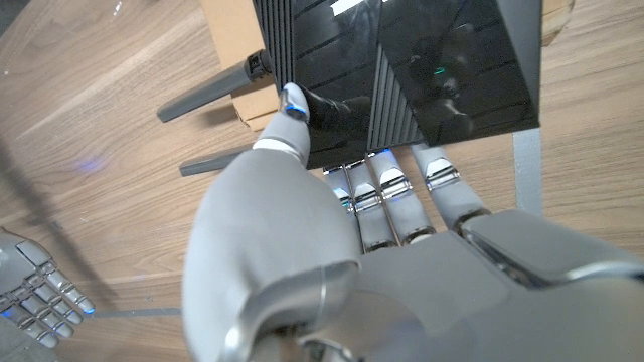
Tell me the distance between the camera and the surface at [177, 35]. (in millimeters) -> 242 millimetres
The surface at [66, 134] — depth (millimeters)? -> 352 millimetres
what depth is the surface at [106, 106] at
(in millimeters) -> 307 millimetres
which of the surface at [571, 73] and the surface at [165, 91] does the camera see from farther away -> The surface at [165, 91]
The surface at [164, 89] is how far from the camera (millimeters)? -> 271 millimetres
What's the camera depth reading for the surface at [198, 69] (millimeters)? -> 249 millimetres
